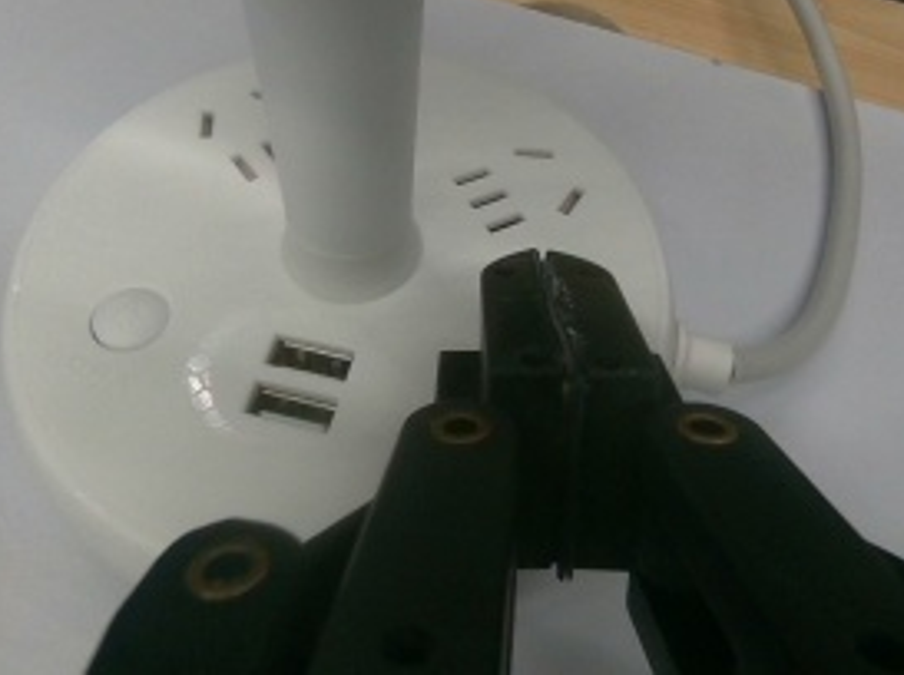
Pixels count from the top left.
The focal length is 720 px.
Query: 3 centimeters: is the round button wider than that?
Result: no
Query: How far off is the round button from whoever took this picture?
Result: roughly 11.9 centimeters
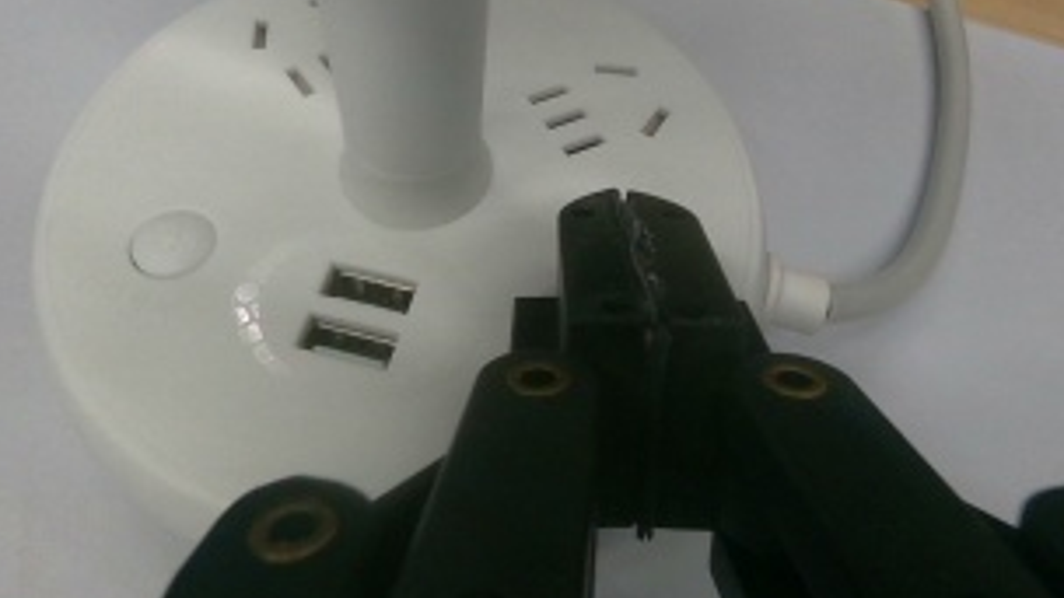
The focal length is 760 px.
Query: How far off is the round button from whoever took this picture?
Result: roughly 11.5 centimeters
